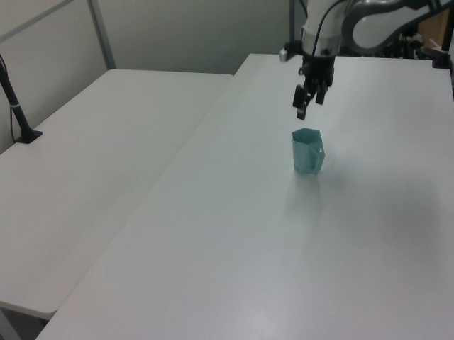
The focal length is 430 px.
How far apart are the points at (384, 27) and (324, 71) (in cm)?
20.5
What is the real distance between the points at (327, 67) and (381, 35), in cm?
18.7
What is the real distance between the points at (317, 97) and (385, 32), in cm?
32.9
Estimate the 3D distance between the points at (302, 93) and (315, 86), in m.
0.047
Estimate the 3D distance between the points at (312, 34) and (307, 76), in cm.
10.9
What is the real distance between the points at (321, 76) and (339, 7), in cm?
16.8
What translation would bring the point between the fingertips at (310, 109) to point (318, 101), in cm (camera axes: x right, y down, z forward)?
2.6, -2.4, 2.5
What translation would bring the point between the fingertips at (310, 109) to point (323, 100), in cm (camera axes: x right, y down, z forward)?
3.6, -2.4, 1.3
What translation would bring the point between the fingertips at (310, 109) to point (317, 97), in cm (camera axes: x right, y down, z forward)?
2.3, -3.5, 1.9
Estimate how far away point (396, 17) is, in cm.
82.4
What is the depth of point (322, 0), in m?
0.907
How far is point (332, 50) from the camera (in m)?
0.980
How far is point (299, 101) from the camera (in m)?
1.066
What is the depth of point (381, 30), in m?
0.836
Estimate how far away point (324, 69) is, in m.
1.014
